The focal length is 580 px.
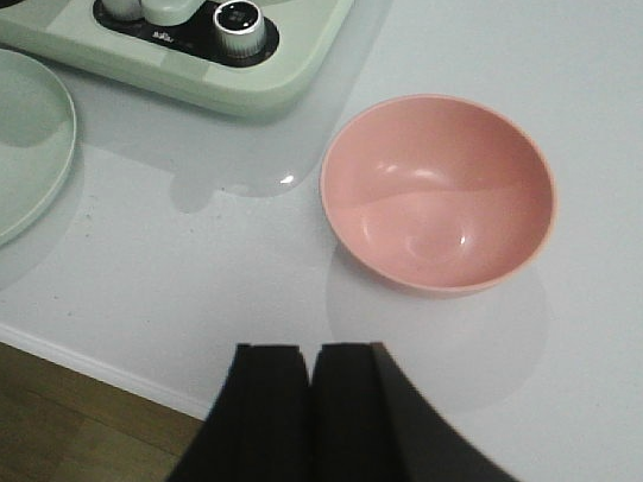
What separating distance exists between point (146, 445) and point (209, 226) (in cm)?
87.0

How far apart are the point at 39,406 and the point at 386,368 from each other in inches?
48.51

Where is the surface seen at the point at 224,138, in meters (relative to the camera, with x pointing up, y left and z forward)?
(0.076, 0.072, 0.428)

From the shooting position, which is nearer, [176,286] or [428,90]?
[176,286]

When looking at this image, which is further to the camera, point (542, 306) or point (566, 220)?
point (566, 220)

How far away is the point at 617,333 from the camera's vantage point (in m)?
0.365

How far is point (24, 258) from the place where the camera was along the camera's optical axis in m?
0.378

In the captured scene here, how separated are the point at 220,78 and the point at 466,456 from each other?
33.6 centimetres

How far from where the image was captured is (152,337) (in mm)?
357

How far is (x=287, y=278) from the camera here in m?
0.377

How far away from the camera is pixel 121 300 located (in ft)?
1.204

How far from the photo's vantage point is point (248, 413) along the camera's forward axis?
9.0 centimetres

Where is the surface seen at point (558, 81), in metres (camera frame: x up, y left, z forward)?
(0.123, -0.182, 0.460)

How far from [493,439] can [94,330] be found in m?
0.243

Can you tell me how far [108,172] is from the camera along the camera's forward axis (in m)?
0.410

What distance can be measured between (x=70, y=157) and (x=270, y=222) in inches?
5.66

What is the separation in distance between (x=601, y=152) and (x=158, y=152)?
0.318 m

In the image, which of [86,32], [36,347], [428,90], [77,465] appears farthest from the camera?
[77,465]

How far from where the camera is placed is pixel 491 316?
0.368 m

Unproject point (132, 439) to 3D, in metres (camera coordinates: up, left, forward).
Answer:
(-0.382, 0.363, 1.125)

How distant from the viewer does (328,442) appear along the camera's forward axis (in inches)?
3.36

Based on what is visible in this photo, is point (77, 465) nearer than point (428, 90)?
No

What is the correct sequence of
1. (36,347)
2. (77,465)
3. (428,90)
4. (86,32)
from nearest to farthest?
(36,347) < (86,32) < (428,90) < (77,465)
